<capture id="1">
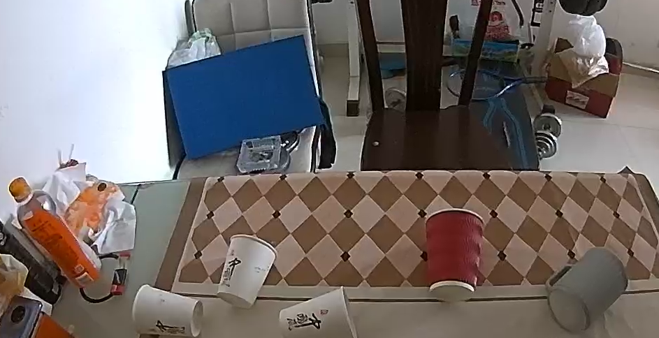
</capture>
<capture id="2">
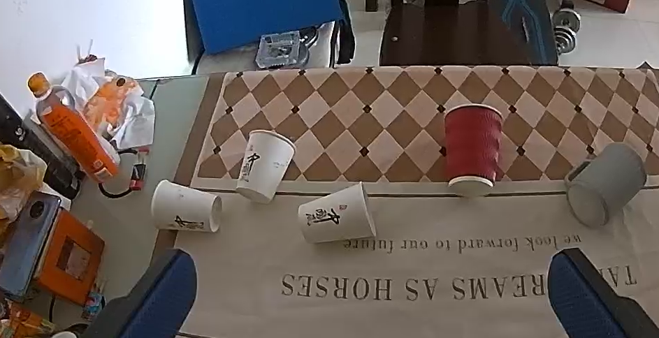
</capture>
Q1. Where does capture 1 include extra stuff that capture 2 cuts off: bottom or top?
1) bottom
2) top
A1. 2)

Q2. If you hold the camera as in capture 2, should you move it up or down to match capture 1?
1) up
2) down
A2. 1)

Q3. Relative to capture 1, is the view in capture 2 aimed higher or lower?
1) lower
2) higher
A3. 1)

